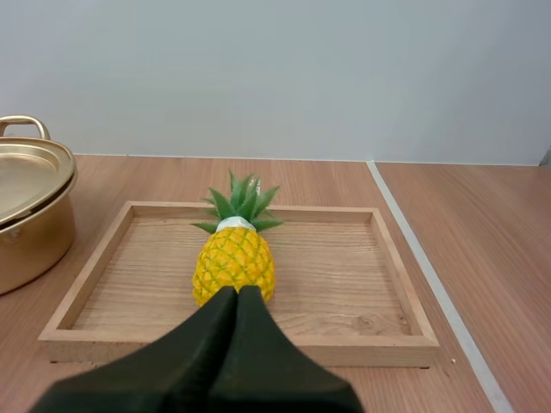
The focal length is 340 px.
distance camera to the spot at pixel column 399, row 170:
0.471 metres
the spot at pixel column 197, row 352 to the spot at pixel column 158, row 233 dist:
0.278 metres
direct distance the spot at pixel column 212, row 109–the spot at pixel column 310, row 42:
0.148 metres
less depth (the spot at pixel column 158, row 233 vs the spot at pixel column 48, row 107):
the spot at pixel column 158, row 233
